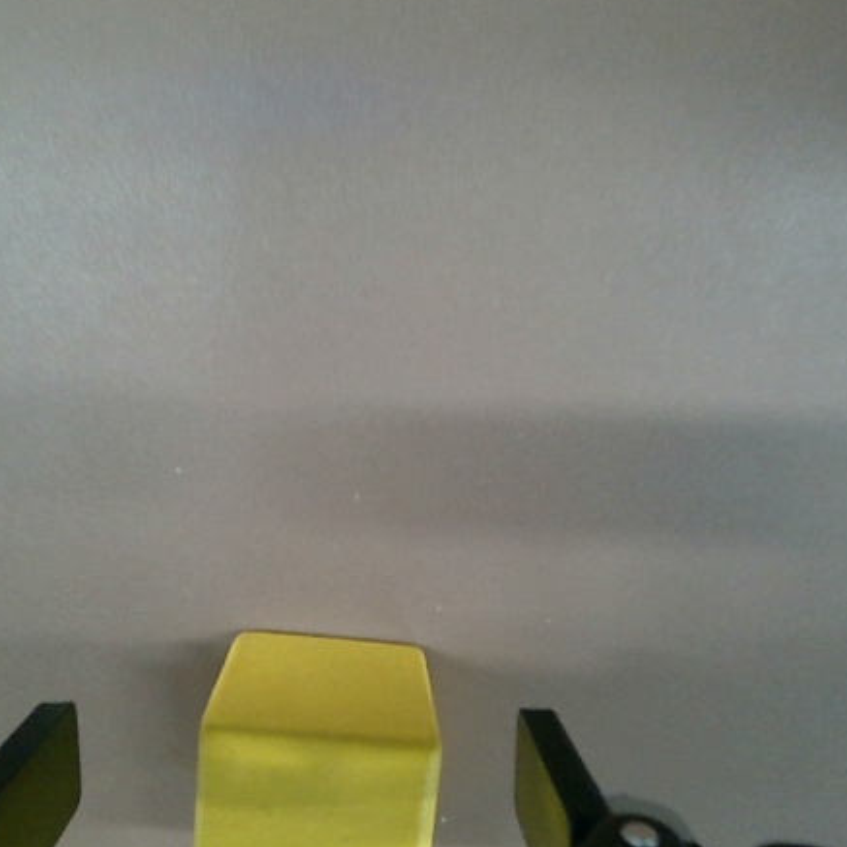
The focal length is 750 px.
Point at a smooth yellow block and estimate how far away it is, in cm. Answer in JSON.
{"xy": [320, 731], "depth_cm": 15.3}
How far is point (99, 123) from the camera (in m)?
0.176
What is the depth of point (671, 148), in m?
0.174
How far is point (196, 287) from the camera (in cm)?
18.2
